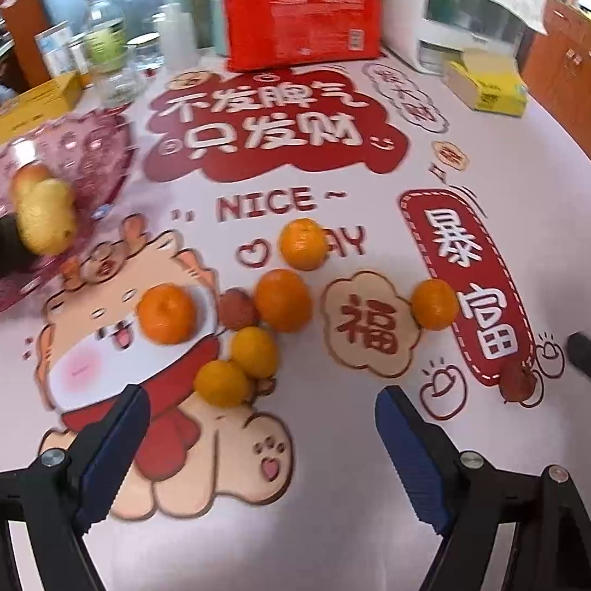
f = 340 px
Suppose the yellow tissue box seen at 484,80 moved straight down the image without any sideways drift. Would it end up in the right half of the frame?
A: yes B: no

A

Which side of the pink patterned plate seen at 89,151 do I nudge, right or left, so it ends up closer to the middle of the image?
A: left B: right

A

